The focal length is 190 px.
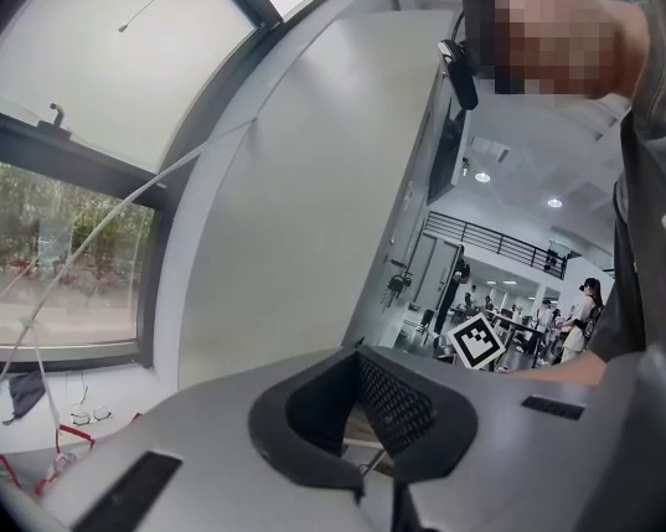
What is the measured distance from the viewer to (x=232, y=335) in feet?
1.122

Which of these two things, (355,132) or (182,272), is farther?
(182,272)

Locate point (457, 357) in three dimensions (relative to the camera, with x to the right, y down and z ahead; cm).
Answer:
(15.9, 12.4, 20.4)

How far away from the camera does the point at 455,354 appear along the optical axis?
20.8cm

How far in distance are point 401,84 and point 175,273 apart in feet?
2.498

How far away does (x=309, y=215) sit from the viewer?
0.288 meters

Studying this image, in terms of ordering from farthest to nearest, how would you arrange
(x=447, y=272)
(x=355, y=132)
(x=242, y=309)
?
1. (x=447, y=272)
2. (x=242, y=309)
3. (x=355, y=132)

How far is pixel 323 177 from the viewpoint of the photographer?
0.284 metres

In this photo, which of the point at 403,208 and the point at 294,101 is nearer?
the point at 403,208

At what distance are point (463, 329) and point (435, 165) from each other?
55.5 centimetres

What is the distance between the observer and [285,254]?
0.984ft

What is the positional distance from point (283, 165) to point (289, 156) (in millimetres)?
21

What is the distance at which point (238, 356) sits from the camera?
33.2 cm

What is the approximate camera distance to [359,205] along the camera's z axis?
25.4cm

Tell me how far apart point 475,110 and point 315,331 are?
2251mm

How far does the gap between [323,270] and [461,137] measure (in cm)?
67.8

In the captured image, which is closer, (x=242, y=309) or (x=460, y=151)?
(x=242, y=309)

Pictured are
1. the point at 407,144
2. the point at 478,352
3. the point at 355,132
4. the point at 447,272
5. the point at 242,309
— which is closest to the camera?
the point at 478,352

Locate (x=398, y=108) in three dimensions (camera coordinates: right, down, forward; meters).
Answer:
(0.106, -0.262, 0.237)

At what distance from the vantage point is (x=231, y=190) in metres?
0.391

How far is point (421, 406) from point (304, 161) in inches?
13.95

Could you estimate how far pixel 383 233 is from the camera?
24.0 cm

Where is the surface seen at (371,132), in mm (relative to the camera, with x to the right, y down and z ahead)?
(60, -217, 255)
